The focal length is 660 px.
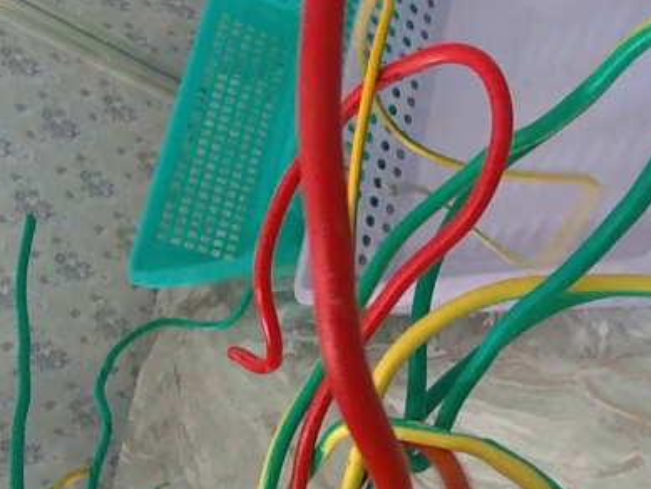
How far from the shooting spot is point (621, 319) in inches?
12.75

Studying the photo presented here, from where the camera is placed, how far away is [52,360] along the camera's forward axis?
817mm

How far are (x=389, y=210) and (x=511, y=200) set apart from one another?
9.8 centimetres

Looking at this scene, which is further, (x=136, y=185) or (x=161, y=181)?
(x=136, y=185)

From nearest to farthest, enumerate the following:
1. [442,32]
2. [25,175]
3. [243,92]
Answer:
[442,32] → [243,92] → [25,175]

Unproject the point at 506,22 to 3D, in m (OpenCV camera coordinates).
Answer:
(0.131, -0.159, 0.472)

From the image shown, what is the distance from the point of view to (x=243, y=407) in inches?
23.26

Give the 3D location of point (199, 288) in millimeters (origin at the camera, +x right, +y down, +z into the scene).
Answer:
(-141, 52, 753)

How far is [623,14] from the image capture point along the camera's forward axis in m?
0.388

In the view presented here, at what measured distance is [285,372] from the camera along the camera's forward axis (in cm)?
55.7

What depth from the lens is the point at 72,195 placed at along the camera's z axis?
2.870 feet

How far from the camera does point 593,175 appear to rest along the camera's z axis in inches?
14.42

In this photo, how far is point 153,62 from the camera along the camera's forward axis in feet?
3.120

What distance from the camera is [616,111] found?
36.7 cm

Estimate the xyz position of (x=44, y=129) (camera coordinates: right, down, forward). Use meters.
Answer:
(-0.356, -0.144, 0.870)

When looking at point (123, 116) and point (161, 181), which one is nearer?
point (161, 181)

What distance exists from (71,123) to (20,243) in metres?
0.179

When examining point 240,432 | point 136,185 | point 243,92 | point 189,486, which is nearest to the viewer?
point 240,432

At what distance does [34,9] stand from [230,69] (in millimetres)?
335

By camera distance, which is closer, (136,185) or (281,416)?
(281,416)

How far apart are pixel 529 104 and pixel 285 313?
28.1cm

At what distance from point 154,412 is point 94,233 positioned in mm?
270

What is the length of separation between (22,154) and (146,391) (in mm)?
333
